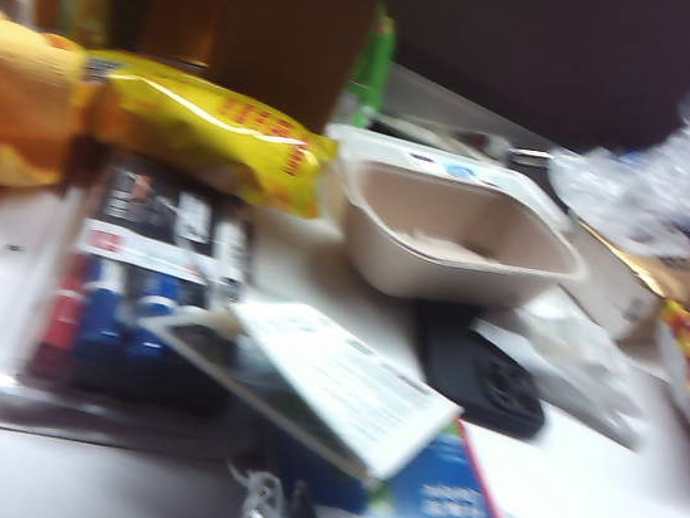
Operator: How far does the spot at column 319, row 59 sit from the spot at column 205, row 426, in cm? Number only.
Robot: 26.4
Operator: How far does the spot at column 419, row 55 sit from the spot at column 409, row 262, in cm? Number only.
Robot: 41.9
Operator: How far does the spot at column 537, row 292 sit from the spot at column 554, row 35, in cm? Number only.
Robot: 38.4
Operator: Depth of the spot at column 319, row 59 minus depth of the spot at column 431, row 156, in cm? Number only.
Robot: -14.3
